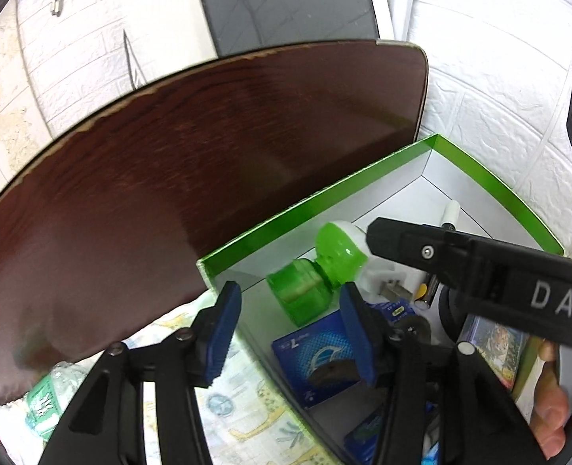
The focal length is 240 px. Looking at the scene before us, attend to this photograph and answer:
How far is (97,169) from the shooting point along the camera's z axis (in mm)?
78

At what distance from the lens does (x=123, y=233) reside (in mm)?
106

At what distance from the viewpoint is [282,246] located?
18.2cm

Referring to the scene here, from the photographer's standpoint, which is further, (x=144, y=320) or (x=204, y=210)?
(x=144, y=320)

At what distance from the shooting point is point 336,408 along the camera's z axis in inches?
5.42

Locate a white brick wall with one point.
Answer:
(491, 86)

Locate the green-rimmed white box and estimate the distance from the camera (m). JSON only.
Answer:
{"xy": [332, 193], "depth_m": 0.173}

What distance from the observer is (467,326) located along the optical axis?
0.126 m

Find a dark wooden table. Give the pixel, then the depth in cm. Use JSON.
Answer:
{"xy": [174, 185], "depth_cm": 11.0}

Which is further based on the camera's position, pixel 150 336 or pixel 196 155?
pixel 150 336

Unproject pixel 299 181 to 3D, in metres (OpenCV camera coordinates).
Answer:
(0.009, -0.035, 0.165)

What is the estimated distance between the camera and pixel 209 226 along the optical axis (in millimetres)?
142

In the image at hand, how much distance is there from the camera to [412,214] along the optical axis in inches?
9.21

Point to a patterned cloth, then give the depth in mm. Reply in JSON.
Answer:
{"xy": [229, 403], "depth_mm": 144}

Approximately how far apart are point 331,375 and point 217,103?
0.479 feet

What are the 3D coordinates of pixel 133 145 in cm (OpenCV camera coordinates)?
(-6.5, -3.6, 8.4)

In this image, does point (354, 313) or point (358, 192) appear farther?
point (358, 192)

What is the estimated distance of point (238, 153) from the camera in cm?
12.1

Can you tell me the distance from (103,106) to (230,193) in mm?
85

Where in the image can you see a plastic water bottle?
(47, 399)

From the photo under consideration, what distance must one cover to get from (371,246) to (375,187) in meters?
0.116

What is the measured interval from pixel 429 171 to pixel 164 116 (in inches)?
11.18

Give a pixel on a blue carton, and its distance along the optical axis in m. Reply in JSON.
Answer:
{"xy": [316, 359], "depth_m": 0.145}
